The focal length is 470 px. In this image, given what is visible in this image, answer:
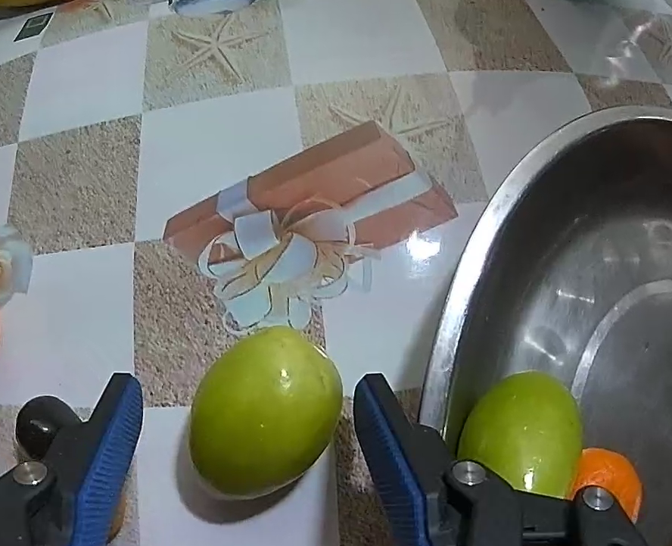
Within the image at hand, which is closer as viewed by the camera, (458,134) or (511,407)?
(511,407)

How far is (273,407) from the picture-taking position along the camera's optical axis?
11.0cm

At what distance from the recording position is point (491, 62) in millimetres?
186

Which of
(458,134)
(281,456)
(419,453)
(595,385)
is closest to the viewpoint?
(419,453)

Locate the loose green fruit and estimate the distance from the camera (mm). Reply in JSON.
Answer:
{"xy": [266, 411], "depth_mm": 110}

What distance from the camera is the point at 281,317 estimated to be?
0.502 feet

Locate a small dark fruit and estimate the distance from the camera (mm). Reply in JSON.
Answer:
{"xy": [40, 426], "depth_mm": 118}

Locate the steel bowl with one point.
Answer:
(648, 320)

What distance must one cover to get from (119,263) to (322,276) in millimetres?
75

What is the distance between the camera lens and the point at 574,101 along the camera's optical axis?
181mm

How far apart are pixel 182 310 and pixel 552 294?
13.1 cm

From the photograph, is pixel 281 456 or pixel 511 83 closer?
pixel 281 456

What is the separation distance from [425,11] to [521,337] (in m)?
0.153

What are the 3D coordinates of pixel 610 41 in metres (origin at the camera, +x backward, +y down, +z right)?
(-0.198, -0.121, 0.156)

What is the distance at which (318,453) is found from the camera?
119 millimetres

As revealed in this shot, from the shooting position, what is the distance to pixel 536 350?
0.149 meters

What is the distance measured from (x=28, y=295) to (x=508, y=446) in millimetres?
175

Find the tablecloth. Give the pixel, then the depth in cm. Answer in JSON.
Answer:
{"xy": [88, 176], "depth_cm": 17.0}

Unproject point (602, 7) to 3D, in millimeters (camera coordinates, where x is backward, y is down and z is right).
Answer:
(-208, -149, 166)

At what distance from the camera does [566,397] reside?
0.371 ft

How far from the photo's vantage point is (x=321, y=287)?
0.512 ft
